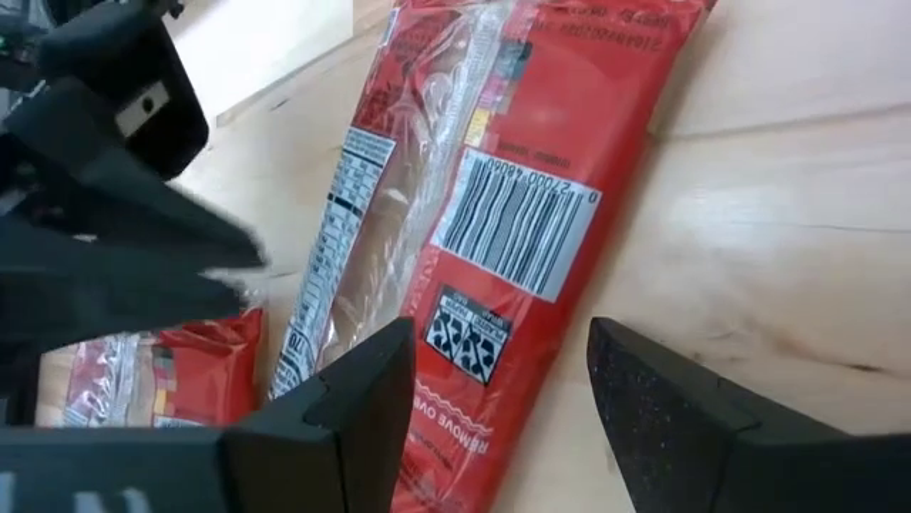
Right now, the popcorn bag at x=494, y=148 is 4.9 cm from the gripper tips.
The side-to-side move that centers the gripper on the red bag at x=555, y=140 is 1.2 cm right.
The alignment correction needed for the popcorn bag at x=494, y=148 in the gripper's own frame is 0.2 cm left and 4.1 cm up.
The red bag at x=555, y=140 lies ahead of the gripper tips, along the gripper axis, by 1.7 cm.
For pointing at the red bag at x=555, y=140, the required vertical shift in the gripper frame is up.
